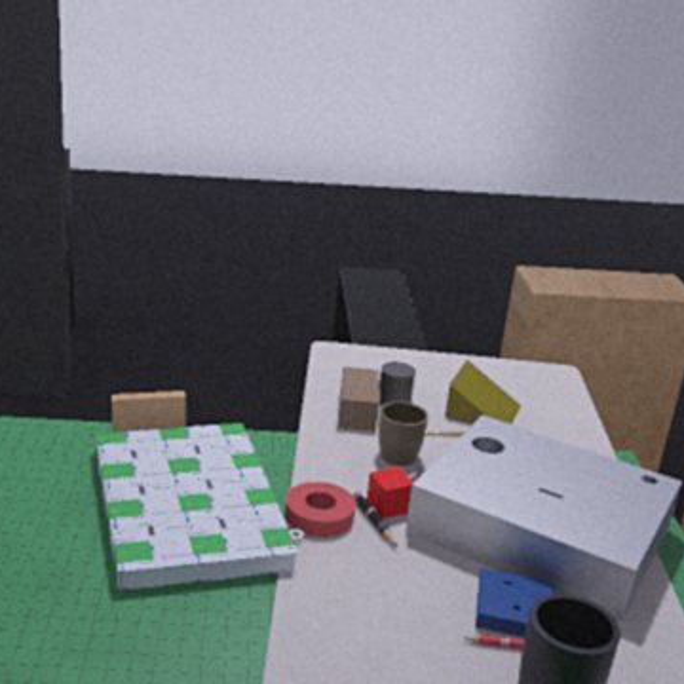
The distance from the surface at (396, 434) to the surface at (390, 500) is 101 millimetres.
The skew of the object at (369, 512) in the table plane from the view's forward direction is 27 deg.
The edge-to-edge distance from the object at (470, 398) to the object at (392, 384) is 46 millimetres.
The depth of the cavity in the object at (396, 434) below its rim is 51 millimetres.
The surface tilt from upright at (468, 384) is 60 deg.
